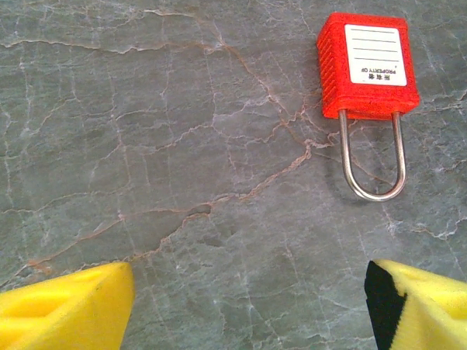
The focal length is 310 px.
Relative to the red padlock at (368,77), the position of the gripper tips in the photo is lower.
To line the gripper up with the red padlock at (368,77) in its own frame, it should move 5.2 cm right and 4.8 cm up.
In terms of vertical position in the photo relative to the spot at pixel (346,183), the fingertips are further down.
